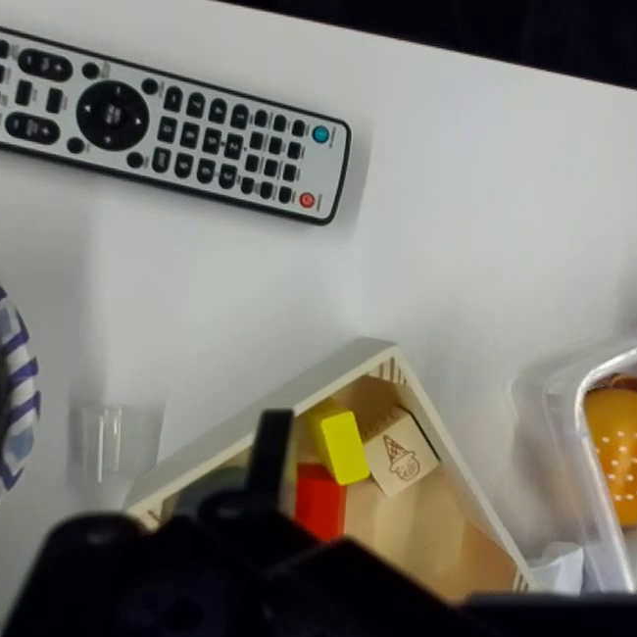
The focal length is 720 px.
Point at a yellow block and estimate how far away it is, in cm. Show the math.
Pixel: (343, 445)
Edges: (322, 401), (355, 481)
Size in the image = sqrt((355 - 322)^2 + (481 - 401)^2) = 87 px
True size: about 3.8 cm
Distance from the camera = focal length * true size / size in the image = 720 * 3.8 / 87 = 31.4 cm
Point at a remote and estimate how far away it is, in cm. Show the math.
Pixel: (101, 112)
Edges: (88, 168), (114, 59)
Size in the image = sqrt((114 - 88)^2 + (168 - 59)^2) = 112 px
True size: about 4.9 cm
Distance from the camera = focal length * true size / size in the image = 720 * 4.9 / 112 = 31.5 cm
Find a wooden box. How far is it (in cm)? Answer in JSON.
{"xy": [350, 361], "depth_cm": 33.6}
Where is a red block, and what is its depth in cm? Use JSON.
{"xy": [318, 501], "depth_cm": 32.9}
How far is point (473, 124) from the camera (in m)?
0.374
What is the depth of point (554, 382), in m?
0.309
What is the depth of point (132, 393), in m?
0.347
